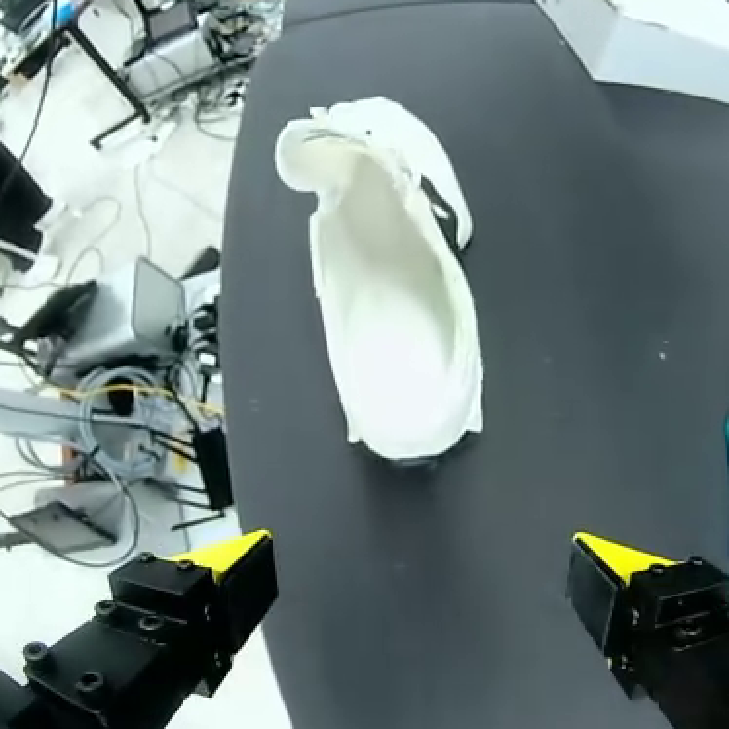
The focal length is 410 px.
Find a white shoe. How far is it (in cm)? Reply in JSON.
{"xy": [363, 151], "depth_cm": 16.7}
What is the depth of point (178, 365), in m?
0.962
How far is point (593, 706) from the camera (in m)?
0.256
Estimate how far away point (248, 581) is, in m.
0.086
